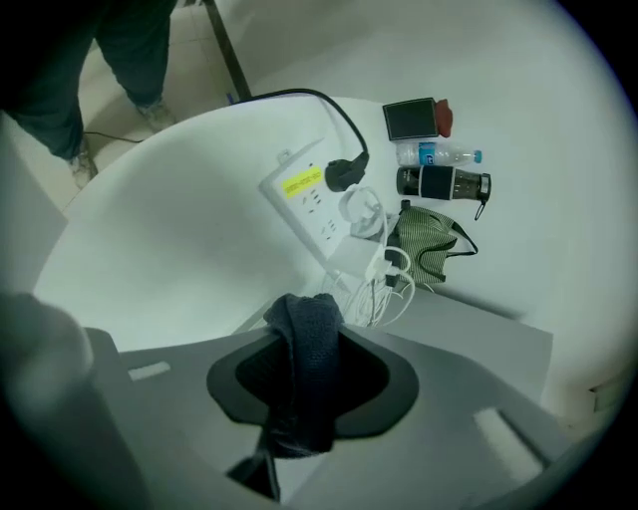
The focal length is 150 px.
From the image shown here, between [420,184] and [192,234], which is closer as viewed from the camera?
[192,234]

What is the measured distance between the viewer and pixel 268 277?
0.551 feet

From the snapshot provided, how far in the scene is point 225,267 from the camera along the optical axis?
131 millimetres

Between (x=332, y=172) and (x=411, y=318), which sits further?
(x=411, y=318)

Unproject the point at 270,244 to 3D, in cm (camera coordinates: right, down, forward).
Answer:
(-5.2, -0.7, 16.0)

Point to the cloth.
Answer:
(304, 389)

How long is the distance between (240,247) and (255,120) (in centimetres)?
12.6

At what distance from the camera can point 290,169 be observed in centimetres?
12.6

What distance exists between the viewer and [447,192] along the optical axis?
30.6 centimetres

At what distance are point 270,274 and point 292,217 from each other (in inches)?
2.79

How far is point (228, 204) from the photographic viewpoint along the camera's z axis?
0.120 metres

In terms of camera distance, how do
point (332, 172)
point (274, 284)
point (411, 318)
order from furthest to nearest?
point (411, 318) > point (274, 284) > point (332, 172)

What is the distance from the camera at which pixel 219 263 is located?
12.6 cm

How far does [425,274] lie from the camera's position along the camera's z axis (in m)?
0.424

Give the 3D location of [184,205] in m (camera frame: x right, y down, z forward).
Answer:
(-0.108, -0.037, 0.095)

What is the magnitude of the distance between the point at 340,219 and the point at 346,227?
1.7 cm

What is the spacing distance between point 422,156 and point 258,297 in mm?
490

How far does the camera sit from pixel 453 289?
51.1 cm
